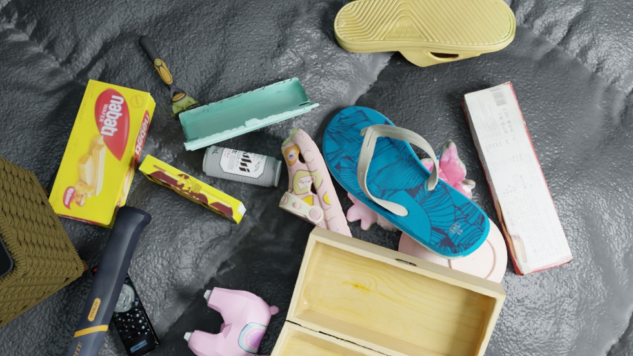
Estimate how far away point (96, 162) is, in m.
0.822
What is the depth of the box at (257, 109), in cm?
82.9
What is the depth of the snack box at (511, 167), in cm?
85.4
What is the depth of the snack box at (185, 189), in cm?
82.7
